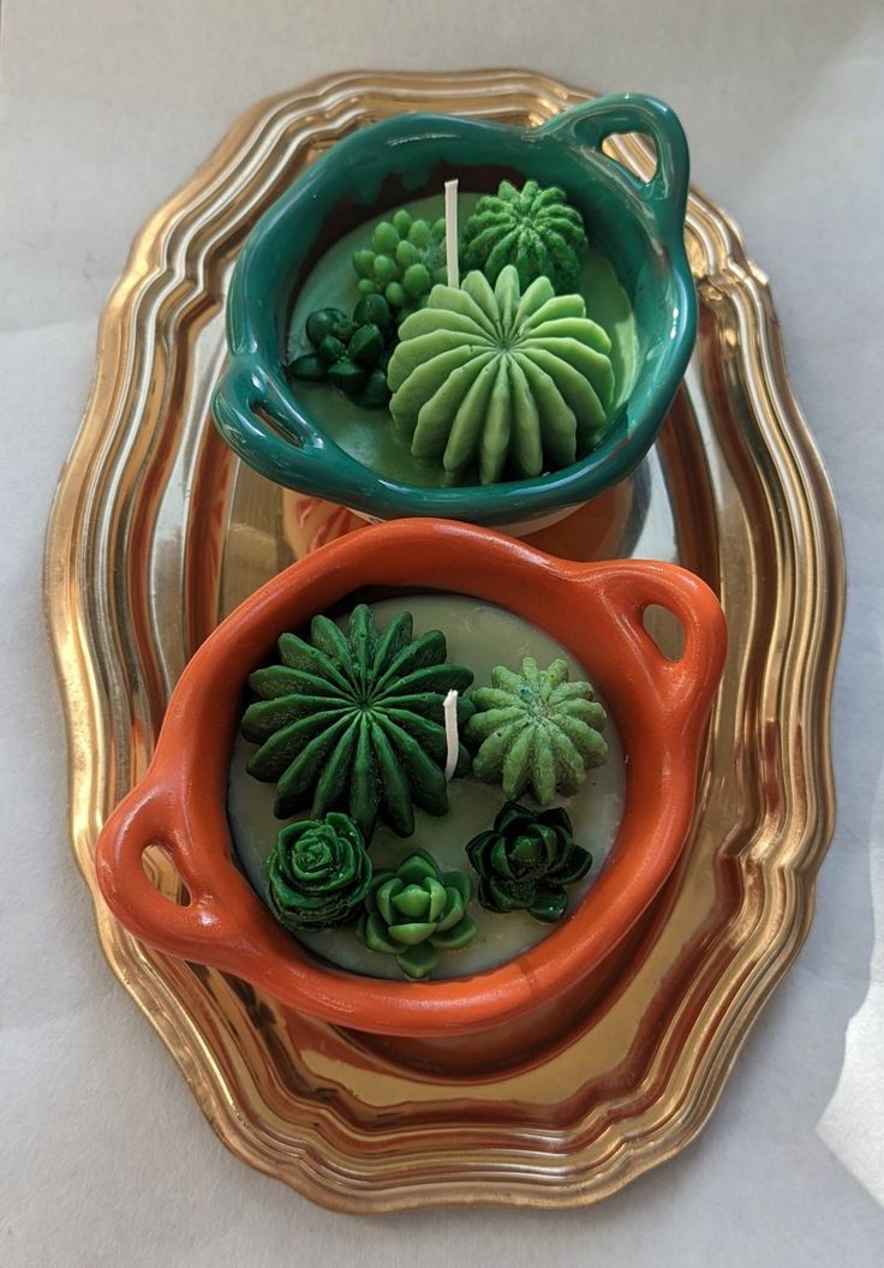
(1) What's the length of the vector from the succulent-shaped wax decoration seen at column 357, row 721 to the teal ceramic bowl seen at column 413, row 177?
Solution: 15.8 cm
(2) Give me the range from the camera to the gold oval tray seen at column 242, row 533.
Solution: 42.5 cm
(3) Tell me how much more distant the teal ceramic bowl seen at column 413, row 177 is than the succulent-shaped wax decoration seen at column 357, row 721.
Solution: 6.5 cm
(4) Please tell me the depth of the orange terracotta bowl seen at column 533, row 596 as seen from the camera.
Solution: 38.1 cm
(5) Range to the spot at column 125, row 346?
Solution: 43.2 cm
